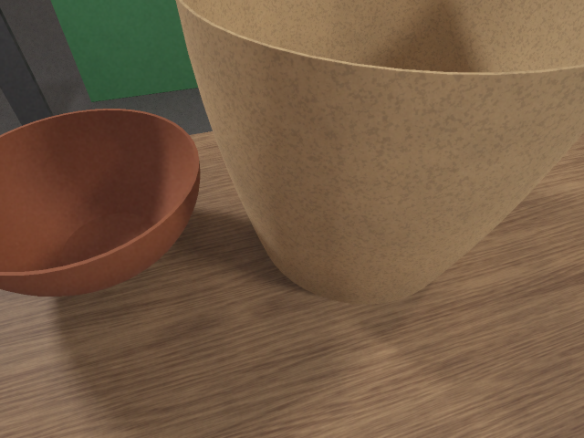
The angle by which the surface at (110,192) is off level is 44°.
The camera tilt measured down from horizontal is 46°.
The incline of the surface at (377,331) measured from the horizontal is 0°.
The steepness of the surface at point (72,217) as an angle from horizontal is 40°.
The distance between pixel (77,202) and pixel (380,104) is 11 inches.
